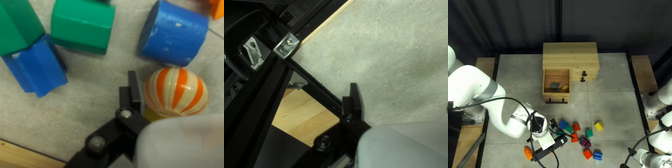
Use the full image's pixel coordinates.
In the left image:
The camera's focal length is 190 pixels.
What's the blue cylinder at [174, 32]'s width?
Roughly 4.6 centimeters
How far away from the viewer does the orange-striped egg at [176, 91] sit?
Roughly 14.4 centimeters
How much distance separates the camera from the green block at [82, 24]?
Roughly 12.5 centimeters
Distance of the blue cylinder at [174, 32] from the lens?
Roughly 13.4 centimeters
